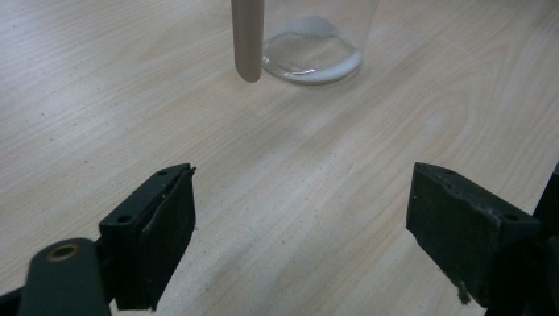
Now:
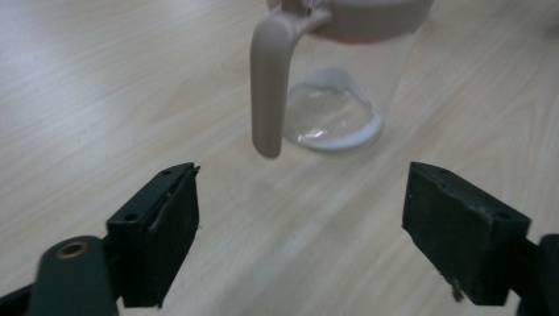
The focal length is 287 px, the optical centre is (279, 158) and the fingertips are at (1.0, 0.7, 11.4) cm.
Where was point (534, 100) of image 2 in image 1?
[507, 44]
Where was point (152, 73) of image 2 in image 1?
[141, 18]
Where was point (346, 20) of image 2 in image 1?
out of view
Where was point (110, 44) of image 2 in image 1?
out of view
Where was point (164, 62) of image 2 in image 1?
[152, 9]
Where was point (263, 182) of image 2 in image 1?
[246, 108]
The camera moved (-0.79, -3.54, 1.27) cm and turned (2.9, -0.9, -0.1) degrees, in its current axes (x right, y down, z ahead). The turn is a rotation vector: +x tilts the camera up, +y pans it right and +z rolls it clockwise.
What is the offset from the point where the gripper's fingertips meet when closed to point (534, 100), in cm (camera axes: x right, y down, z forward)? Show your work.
Match in image 1: (507, 44)
Lens distortion: small
With the camera's turn undone = (507, 44) rotated by (-2.9, 0.9, 0.1) degrees = (510, 60)
Shift in y = 60 - 100 = -40 px
Pixels from centre = 60 - 158 = -98 px
Depth = (focal length * move down - pixels from centre * move ahead) / shift = (287 * (-3.54) - (-98) * 1.27) / (-40) = (-1015.98 - (-124.46)) / (-40) = -891.52 / (-40) = 22.3 cm
Right of the camera ~ 20.0 cm
Down from the camera ~ -4.6 cm
Offset = (right, down, depth) - fingertips = (20.0, -4.6, 22.3) - (1.0, 0.7, 11.4) = (19.0, -5.3, 10.9) cm
Between the fingers? no
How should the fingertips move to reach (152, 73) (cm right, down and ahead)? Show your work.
Match in image 1: (141, 18)
Lens distortion: small
With the camera's turn undone = (141, 18) rotated by (-2.9, 0.9, 0.1) degrees = (150, 36)
Shift in y = 36 - 73 = -37 px
Pixels from centre = 36 - 158 = -122 px
Depth = (focal length * move down - pixels from centre * move ahead) / shift = (287 * (-3.54) - (-122) * 1.27) / (-37) = (-1015.98 - (-154.94)) / (-37) = -861.04 / (-37) = 23.3 cm
Right of the camera ~ -10.5 cm
Down from the camera ~ -7.0 cm
Offset = (right, down, depth) - fingertips = (-10.5, -7.0, 23.3) - (1.0, 0.7, 11.4) = (-11.5, -7.7, 11.9) cm
Between the fingers? no
